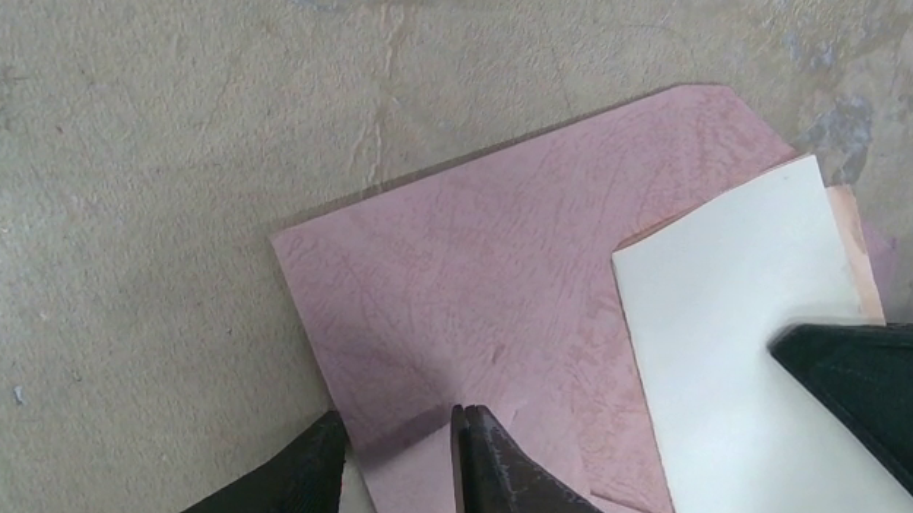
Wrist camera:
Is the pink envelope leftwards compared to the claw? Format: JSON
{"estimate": false}

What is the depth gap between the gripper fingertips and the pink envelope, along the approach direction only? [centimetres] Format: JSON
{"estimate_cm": 2.8}

